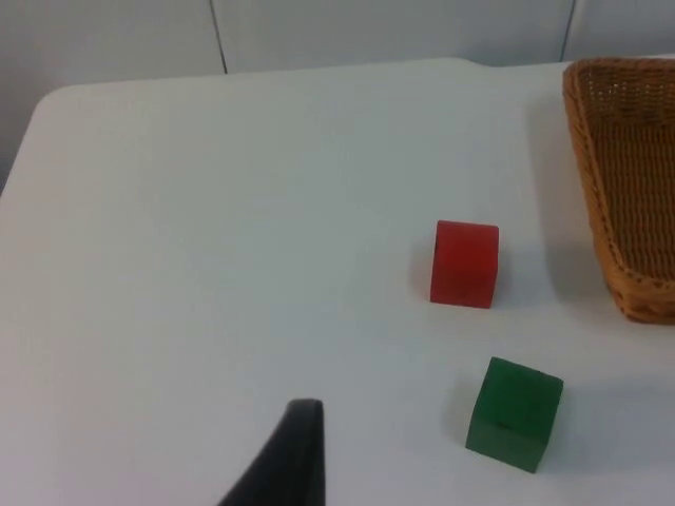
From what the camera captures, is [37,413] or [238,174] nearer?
[37,413]

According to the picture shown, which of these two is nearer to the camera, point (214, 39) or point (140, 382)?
point (140, 382)

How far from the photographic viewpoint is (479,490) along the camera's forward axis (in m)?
0.434

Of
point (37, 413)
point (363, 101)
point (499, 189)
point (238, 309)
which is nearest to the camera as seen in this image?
point (37, 413)

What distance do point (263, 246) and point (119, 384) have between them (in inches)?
6.67

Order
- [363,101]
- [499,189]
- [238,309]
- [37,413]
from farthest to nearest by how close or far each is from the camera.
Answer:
[363,101] → [499,189] → [238,309] → [37,413]

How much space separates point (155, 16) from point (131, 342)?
371 mm

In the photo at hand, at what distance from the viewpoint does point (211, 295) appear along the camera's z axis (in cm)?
54.8

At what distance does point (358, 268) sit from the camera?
1.843 ft

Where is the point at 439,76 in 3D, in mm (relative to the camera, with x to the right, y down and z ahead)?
(111, -214, 737)

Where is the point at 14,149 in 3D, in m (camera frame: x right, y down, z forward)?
(-0.406, -0.144, 0.811)

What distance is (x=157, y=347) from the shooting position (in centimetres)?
51.7

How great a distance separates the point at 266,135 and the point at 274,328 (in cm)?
24.8

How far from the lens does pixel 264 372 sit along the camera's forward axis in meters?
0.498

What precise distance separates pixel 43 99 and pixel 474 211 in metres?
0.500

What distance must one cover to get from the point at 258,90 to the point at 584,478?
52.1 cm

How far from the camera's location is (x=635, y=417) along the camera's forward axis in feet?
1.518

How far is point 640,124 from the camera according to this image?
0.651 metres

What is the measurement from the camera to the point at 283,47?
73.4 cm

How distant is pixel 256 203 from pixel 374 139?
5.76 inches

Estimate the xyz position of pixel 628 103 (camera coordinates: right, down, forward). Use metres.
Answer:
(0.285, -0.160, 0.649)

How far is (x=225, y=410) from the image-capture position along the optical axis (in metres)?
0.479
